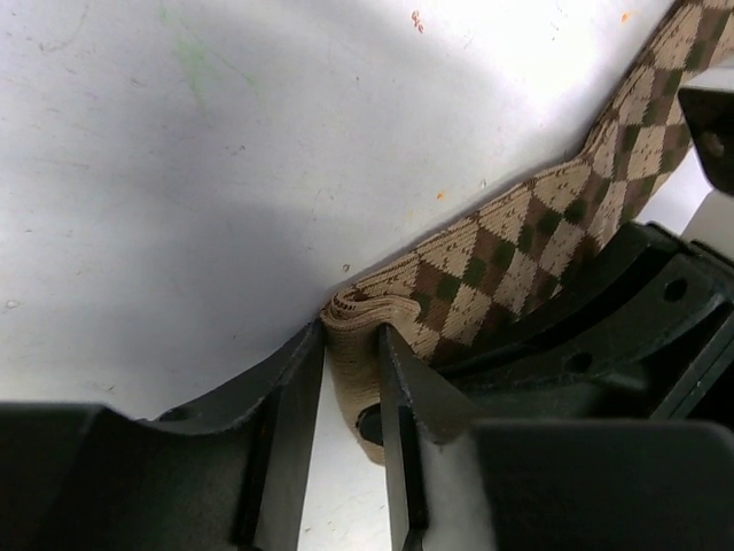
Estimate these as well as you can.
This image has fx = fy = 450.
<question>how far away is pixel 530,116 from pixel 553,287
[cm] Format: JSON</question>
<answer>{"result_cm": 8.1}</answer>
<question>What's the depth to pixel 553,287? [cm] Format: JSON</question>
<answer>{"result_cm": 20.9}</answer>
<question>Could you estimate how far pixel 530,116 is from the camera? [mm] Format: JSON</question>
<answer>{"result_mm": 169}</answer>
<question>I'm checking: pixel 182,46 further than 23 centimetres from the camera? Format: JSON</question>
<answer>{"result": false}</answer>
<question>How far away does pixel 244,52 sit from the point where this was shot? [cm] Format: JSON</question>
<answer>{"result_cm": 10.4}</answer>
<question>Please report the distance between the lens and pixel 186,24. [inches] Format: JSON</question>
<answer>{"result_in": 3.8}</answer>
